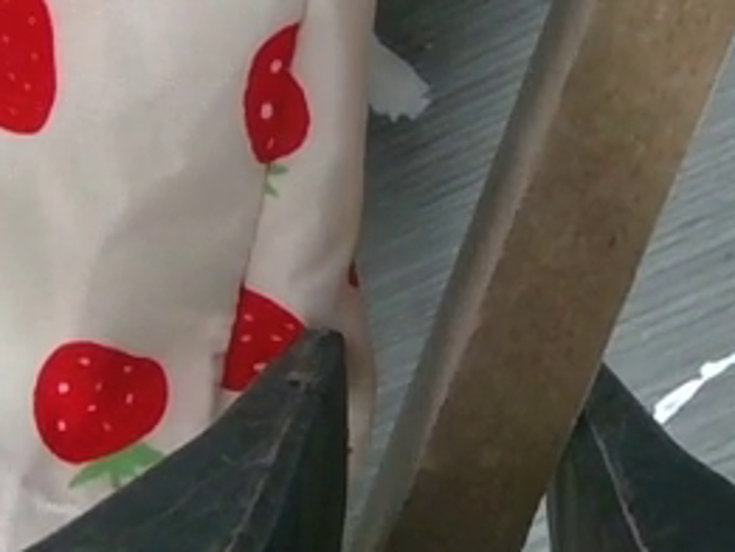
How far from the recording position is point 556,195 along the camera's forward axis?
117 millimetres

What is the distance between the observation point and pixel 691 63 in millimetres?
111

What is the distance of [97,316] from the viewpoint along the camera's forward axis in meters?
0.250

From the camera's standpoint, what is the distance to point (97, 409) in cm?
25.3

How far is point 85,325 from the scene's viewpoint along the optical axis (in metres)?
0.251

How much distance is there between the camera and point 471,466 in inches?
4.98

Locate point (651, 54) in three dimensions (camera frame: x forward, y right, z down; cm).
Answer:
(11.2, 2.7, -2.1)

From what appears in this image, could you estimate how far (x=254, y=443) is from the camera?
108mm

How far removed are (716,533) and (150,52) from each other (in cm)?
17.3

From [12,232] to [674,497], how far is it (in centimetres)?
18.6

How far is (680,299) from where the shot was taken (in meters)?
0.261

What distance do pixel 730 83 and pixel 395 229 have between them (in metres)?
0.077

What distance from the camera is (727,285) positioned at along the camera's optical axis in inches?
10.16

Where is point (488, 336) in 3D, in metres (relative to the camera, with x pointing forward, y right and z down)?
(0.122, 0.012, 0.006)

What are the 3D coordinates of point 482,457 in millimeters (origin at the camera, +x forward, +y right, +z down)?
(126, 12, 19)
